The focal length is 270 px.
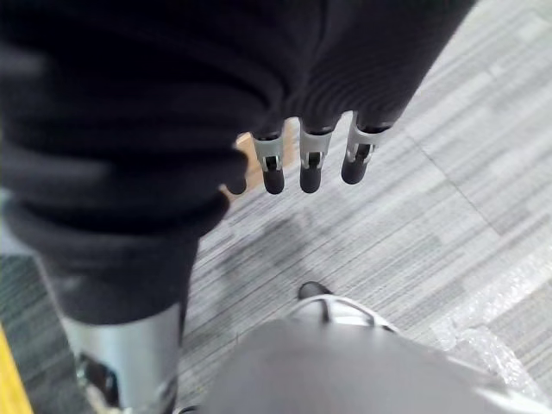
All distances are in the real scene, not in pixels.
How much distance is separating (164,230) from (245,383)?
17.8 cm

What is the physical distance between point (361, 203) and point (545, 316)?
0.44 meters

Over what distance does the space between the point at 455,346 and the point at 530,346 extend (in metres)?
0.15

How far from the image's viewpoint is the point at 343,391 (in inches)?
6.50

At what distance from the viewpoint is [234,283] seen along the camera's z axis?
673 millimetres

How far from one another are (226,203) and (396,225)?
662 millimetres

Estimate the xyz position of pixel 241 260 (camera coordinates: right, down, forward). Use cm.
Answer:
(-5.5, 10.3, 68.4)

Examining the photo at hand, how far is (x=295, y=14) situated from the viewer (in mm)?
48

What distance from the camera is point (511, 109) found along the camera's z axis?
67.5cm

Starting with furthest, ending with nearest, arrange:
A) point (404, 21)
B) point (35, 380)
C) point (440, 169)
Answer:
point (440, 169) → point (35, 380) → point (404, 21)

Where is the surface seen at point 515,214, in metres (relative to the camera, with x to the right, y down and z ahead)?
(0.571, -0.013, 0.615)

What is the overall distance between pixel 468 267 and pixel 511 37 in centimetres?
65.1

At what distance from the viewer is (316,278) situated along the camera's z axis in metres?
0.65

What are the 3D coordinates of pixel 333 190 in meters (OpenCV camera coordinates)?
(0.179, -0.077, 0.694)

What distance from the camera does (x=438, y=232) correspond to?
24.84 inches

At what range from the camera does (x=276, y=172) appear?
0.652 feet

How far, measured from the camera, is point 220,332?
2.132 feet

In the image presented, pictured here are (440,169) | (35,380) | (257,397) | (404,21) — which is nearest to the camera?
(404,21)

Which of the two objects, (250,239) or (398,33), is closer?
(398,33)

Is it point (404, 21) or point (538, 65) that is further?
point (538, 65)

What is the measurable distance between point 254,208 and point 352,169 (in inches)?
20.97

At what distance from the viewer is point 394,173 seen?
0.68 metres

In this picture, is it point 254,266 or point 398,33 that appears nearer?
point 398,33
